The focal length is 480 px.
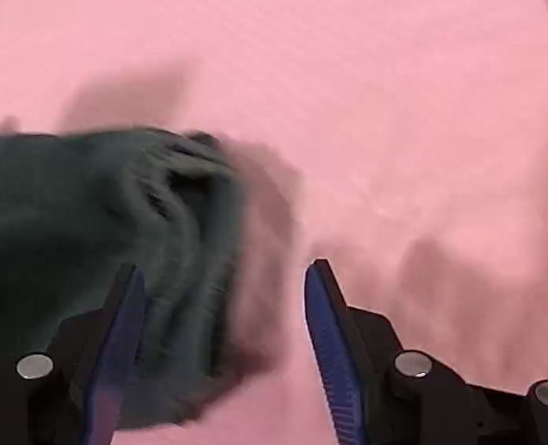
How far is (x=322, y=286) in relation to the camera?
11.1 cm

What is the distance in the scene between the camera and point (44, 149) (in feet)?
0.698

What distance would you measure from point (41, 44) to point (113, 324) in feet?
1.194

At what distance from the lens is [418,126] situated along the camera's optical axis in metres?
0.205

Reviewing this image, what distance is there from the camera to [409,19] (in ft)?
0.753

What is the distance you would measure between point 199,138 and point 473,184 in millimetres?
123

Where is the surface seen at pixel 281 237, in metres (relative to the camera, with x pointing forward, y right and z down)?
(0.208, 0.003, 0.006)

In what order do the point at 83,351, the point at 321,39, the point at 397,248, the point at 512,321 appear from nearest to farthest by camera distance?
the point at 83,351
the point at 512,321
the point at 397,248
the point at 321,39

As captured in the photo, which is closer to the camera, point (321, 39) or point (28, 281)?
point (28, 281)

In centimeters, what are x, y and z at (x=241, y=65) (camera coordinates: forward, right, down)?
(26.1, -1.8, -8.8)

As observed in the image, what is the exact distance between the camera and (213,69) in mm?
269

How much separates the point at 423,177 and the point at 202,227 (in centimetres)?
9.2

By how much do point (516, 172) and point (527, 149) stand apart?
0.039ft

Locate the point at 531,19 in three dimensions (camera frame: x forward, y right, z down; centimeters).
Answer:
(20.0, 13.1, -9.4)

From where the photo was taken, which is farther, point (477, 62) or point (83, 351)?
point (477, 62)

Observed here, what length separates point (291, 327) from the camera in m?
0.187

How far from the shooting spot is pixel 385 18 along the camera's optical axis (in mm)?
236

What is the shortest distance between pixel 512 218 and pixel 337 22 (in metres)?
0.144

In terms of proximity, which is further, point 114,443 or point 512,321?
point 114,443

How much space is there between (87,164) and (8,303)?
78mm

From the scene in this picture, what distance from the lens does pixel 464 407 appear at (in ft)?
0.236

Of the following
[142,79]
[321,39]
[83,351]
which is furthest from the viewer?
[142,79]

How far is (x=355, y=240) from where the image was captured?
19.5 centimetres
